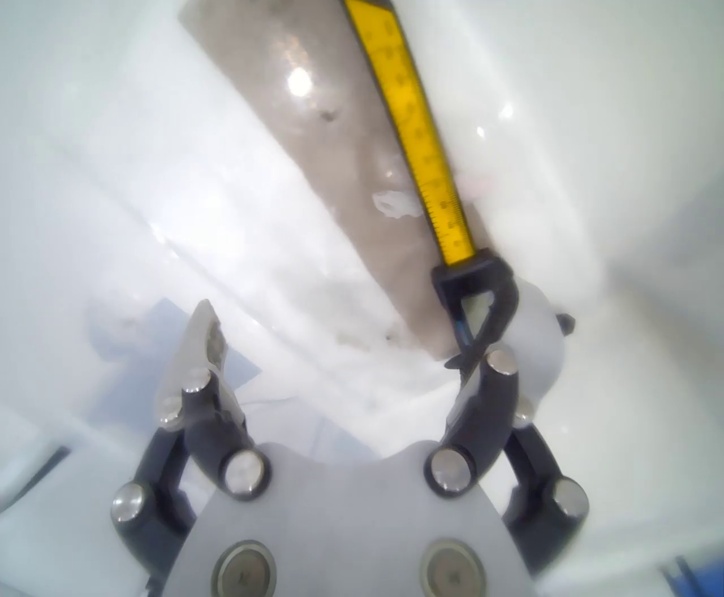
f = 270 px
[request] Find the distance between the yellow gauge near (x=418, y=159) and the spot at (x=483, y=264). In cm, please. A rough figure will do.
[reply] 5 centimetres
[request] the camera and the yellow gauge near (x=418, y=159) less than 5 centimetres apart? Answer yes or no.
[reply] No
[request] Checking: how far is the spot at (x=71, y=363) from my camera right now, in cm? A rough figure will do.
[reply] 23 centimetres
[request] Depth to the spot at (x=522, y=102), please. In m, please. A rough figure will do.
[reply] 0.10 metres
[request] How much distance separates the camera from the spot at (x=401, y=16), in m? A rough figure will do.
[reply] 0.09 metres
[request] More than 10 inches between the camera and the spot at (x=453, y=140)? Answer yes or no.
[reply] No
